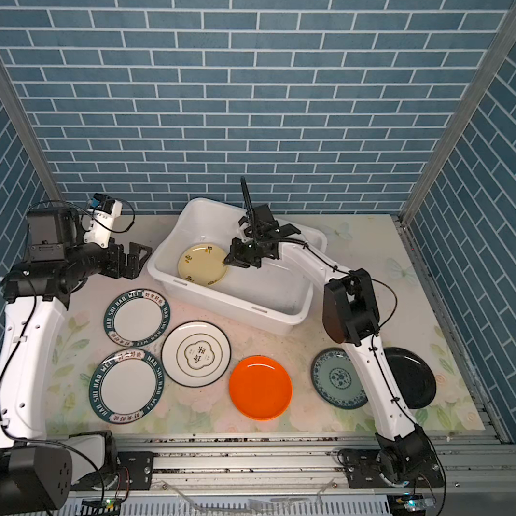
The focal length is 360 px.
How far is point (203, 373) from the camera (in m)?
0.877
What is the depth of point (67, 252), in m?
0.587
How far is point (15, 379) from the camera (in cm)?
41.4
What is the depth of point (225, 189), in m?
1.185
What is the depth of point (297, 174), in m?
1.138
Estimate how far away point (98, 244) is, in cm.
64.3
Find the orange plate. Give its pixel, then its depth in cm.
(260, 388), 85.2 cm
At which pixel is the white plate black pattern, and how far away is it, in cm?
(196, 353), 91.6 cm
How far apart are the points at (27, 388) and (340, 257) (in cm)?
96.0
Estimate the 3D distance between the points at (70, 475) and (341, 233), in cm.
101.3
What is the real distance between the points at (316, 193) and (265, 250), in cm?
45.1
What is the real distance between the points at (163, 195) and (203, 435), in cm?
73.7
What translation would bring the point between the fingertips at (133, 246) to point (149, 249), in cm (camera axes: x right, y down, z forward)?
4.2, 0.7, -3.4
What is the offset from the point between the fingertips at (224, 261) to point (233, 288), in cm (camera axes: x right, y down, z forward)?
2.9, 7.9, 0.3
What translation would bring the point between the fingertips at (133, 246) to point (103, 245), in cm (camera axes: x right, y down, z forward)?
-2.8, 0.0, -10.1
